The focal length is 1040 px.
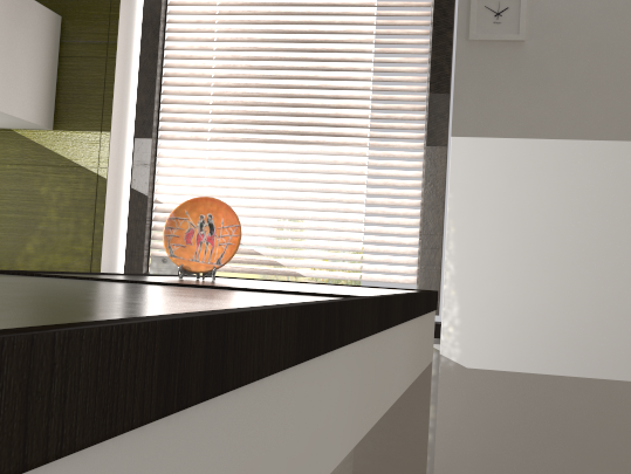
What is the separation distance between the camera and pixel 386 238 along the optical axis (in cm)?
381

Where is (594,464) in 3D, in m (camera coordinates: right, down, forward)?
(0.88, 0.72, 3.35)

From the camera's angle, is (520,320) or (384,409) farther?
(520,320)

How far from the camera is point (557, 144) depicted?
11.2ft

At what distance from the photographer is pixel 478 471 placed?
3414 mm

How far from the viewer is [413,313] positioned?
7.06ft

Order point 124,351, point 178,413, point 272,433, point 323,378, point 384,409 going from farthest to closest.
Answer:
point 384,409 → point 323,378 → point 272,433 → point 178,413 → point 124,351

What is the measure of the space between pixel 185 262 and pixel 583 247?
155 cm

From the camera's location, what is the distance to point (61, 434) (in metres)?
0.42

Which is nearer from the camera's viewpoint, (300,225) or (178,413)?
(178,413)

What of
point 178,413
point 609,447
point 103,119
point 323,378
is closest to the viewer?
point 178,413

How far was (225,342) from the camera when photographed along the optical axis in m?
0.68

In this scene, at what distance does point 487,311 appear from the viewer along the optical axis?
3428 mm

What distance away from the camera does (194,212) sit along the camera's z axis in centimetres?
240

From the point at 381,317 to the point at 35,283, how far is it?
1.84ft

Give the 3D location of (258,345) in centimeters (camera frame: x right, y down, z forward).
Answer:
(-4, 8, 77)

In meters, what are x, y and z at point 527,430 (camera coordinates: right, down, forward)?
(0.68, 0.62, 3.39)

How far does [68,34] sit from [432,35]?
136 cm

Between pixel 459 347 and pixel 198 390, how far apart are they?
2884 millimetres

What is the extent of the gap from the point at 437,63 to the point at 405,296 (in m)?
1.98

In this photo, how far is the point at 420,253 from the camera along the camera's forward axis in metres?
3.74

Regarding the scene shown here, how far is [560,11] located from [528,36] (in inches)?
5.1

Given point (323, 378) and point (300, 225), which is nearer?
point (323, 378)
